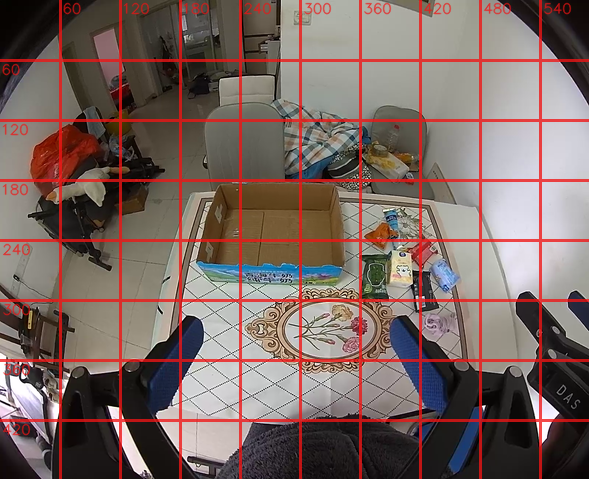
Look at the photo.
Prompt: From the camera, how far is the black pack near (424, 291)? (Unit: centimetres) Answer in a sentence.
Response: From the viewpoint of this photo, the black pack near (424, 291) is 53.8 cm away.

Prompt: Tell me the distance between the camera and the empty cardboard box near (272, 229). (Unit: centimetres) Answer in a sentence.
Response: Along the camera's viewing axis, the empty cardboard box near (272, 229) is 63.1 cm out.

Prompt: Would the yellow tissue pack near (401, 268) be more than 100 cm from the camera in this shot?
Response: nope

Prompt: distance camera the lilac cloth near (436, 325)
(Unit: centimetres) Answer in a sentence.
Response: Looking through the camera, the lilac cloth near (436, 325) is about 46.2 cm away.

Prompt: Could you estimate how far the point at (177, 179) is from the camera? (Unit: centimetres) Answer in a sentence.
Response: From the lens, the point at (177, 179) is about 175.0 cm away.

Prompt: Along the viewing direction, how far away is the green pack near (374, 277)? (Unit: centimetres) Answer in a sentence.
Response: From where the picture was taken, the green pack near (374, 277) is about 54.1 cm away.

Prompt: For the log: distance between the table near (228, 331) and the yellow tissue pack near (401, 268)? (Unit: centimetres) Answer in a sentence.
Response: The segment joining the table near (228, 331) and the yellow tissue pack near (401, 268) has a length of 46.0 cm.

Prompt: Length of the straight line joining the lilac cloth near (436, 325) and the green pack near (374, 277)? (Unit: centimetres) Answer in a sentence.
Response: As the crow flies, the lilac cloth near (436, 325) to the green pack near (374, 277) is 20.9 cm.

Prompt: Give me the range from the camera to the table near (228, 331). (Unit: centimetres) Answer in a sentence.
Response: Looking through the camera, the table near (228, 331) is about 49.5 cm away.

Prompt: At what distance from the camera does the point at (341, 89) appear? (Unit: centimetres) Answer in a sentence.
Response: Looking through the camera, the point at (341, 89) is about 102.2 cm away.

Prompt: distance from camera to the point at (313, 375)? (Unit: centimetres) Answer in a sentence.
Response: Relative to the camera, the point at (313, 375) sits at a depth of 45.0 cm.

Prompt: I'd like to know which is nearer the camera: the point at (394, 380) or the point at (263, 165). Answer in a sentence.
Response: Of the point at (263, 165) and the point at (394, 380), the one nearer the lens is the point at (394, 380).

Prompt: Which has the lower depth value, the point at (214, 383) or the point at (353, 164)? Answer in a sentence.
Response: Between the point at (353, 164) and the point at (214, 383), the nearer to the camera turns out to be the point at (214, 383).

